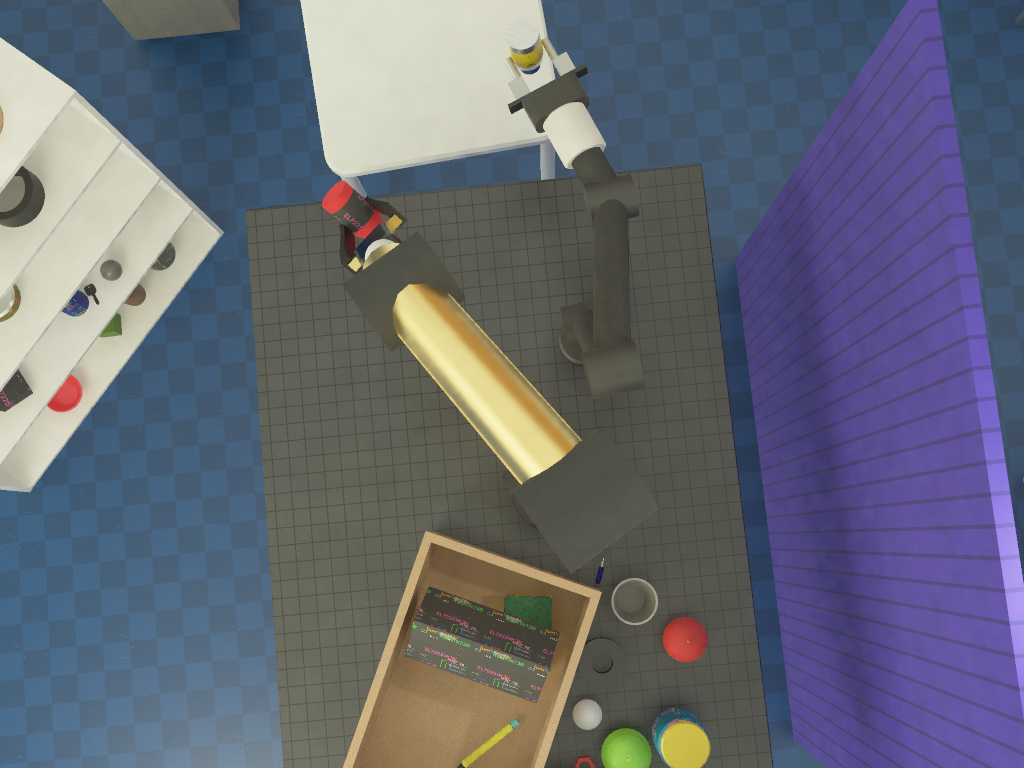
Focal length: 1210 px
Of the spot at x=716, y=119 and the jar near x=681, y=739, the more remote from the camera is the spot at x=716, y=119.
The depth offset of the spot at x=766, y=351 relative to the box near x=482, y=644 is 0.73m.
Seen from the camera, the bottle near x=524, y=45 lies at a depth of 1.60m.
The spot at x=276, y=83 is at a depth of 2.70m.
